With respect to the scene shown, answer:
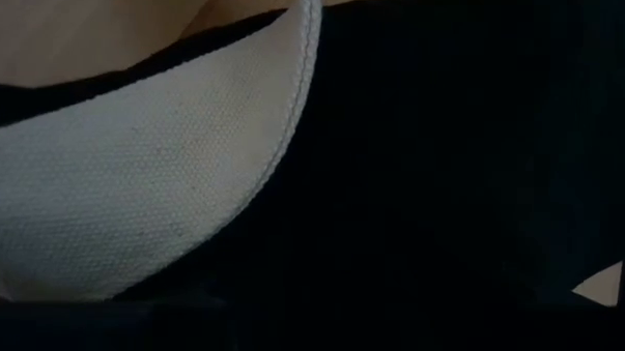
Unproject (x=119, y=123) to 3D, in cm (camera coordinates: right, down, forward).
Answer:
(-5.2, -1.4, 9.0)

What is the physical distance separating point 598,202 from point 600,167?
0.96 inches

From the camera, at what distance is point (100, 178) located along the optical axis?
8.6 centimetres

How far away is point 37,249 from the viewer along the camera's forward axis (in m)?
0.080

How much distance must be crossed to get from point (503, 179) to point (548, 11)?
0.116 m

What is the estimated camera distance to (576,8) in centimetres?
21.4

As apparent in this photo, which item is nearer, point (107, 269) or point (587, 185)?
point (107, 269)

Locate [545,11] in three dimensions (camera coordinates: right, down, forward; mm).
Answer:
(144, -101, 203)

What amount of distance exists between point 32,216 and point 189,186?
1.39 inches

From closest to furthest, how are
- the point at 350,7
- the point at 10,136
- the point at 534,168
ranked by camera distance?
the point at 10,136 → the point at 350,7 → the point at 534,168

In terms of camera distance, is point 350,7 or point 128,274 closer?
point 128,274

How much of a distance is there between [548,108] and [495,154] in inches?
2.47

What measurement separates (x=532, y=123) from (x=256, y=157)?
7.12 inches

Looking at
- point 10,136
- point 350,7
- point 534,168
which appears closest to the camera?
point 10,136

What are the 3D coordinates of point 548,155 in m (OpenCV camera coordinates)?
(0.146, -0.012, 0.202)

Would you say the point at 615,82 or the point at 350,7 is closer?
the point at 350,7

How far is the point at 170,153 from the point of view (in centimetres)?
9.2

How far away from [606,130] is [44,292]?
31.2 cm

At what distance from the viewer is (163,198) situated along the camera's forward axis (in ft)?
0.293

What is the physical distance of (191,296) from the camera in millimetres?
60

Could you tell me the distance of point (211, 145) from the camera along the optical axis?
0.093m

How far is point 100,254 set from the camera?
85mm

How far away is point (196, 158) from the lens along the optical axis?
9.2 centimetres
